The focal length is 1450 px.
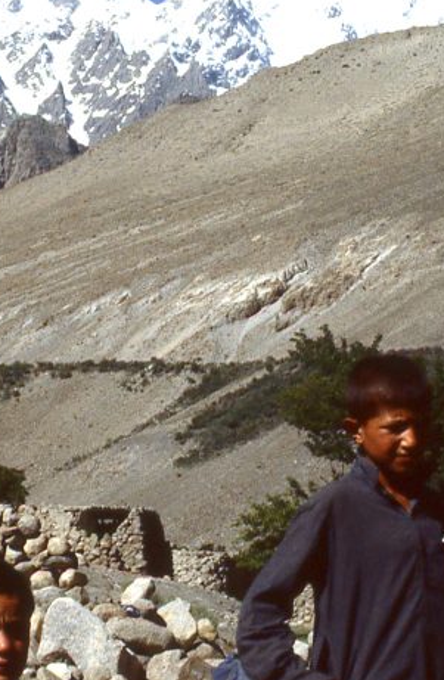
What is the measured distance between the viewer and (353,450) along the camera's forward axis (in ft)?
98.3

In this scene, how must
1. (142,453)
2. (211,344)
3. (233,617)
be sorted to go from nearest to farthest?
1. (233,617)
2. (142,453)
3. (211,344)

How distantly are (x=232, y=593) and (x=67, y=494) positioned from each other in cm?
2384

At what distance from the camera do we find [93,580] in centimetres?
1602

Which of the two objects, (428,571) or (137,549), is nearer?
(428,571)

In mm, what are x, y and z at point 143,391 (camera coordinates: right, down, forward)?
(-3200, 2106, 60552)

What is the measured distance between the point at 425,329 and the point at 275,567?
60.7 m

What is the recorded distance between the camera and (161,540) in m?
20.7

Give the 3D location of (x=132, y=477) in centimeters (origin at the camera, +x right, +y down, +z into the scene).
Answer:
(-302, 462, 4998)

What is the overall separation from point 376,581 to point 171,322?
7413 centimetres

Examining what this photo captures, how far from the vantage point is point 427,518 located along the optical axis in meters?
3.75

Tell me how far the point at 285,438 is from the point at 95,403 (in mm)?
15327

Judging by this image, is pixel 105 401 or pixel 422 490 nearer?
pixel 422 490

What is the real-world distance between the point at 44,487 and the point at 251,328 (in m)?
23.4

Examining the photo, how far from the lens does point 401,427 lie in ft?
12.5

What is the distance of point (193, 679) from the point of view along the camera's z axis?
12206 millimetres

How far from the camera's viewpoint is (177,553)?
91.9 feet

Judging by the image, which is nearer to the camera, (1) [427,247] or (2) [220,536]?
(2) [220,536]

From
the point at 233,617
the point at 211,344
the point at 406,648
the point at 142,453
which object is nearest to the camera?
the point at 406,648

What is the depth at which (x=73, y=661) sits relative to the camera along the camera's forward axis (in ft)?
41.9

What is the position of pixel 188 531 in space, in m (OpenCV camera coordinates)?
(-0.97, 5.59, 43.15)

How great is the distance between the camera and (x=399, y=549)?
366 centimetres

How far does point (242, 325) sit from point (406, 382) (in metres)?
69.9
